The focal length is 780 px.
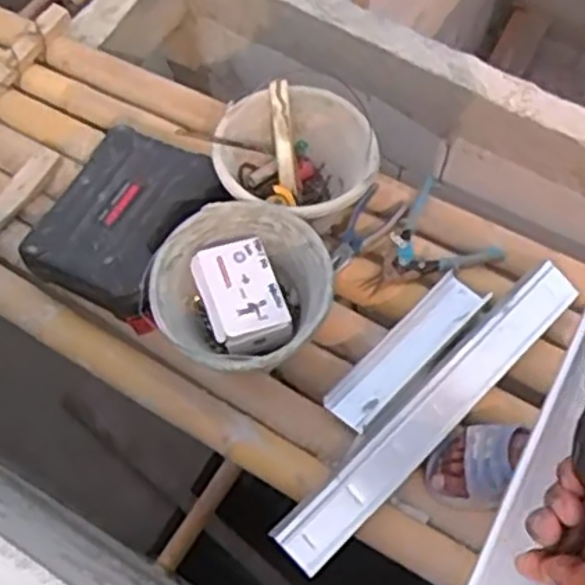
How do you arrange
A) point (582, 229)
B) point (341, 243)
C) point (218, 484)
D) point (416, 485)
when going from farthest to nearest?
1. point (218, 484)
2. point (582, 229)
3. point (341, 243)
4. point (416, 485)

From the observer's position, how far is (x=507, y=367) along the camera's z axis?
115.4cm

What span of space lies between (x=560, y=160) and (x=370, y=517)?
82.6 cm

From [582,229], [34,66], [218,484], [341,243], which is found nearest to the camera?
[341,243]

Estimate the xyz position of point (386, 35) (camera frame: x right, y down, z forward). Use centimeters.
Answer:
(19.1, -52.0, 158.6)

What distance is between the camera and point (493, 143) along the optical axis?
154.3 centimetres

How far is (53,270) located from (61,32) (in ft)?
1.795

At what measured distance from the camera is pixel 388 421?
3.618 feet

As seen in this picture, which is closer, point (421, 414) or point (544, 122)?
point (421, 414)

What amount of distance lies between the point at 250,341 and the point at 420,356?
0.260 metres

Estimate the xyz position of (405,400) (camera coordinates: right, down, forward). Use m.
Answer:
(0.160, 0.154, 1.109)

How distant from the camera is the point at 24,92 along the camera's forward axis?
143.0cm

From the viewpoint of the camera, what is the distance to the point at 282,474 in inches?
45.39

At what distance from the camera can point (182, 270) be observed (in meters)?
1.153

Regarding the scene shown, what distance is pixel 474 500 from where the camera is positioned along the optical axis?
1.090 meters

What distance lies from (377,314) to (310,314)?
16.6 centimetres

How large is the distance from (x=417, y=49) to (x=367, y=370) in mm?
756

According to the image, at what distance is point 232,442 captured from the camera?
3.810 feet

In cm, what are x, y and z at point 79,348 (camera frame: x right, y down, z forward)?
(-33.5, 8.8, 123.5)

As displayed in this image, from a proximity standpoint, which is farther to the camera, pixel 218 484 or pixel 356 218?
pixel 218 484

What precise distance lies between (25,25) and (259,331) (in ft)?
2.592

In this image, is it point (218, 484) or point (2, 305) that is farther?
point (218, 484)

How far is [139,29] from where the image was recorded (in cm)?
167.1
